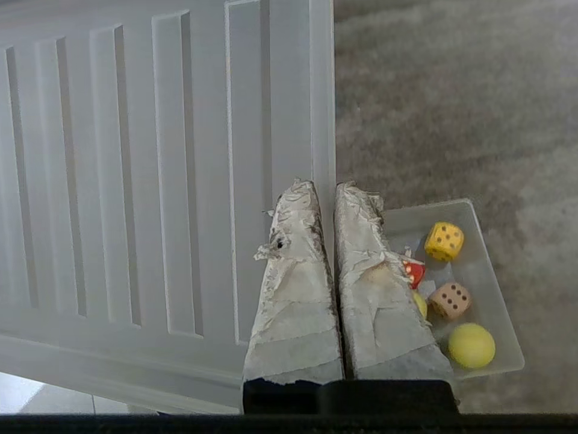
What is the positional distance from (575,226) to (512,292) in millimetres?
178

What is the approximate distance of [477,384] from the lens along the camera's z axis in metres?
0.61

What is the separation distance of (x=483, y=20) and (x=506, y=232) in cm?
51.9

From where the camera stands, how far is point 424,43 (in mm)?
873

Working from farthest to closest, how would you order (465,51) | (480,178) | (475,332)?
(465,51)
(480,178)
(475,332)

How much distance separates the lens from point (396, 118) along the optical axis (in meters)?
0.80

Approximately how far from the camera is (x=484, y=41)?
0.86m

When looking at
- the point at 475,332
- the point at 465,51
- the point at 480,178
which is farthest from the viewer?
the point at 465,51

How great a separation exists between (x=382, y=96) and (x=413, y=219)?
30.7cm

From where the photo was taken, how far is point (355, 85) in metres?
0.84

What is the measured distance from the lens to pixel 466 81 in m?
0.82

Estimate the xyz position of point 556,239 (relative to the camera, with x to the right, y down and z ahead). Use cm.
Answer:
(47.7, 4.1, 68.6)

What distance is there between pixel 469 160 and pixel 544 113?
0.20 metres

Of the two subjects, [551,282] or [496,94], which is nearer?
[551,282]

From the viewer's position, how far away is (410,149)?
0.77 metres

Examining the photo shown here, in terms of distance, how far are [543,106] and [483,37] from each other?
210 mm

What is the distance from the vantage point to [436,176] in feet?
2.45

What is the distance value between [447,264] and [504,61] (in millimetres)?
491

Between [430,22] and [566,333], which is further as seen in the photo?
[430,22]

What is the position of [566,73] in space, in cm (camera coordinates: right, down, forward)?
(58.8, -30.3, 81.7)

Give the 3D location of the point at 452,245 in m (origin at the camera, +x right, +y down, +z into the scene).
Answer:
(0.268, 0.047, 0.636)

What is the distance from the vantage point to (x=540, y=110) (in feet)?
2.58
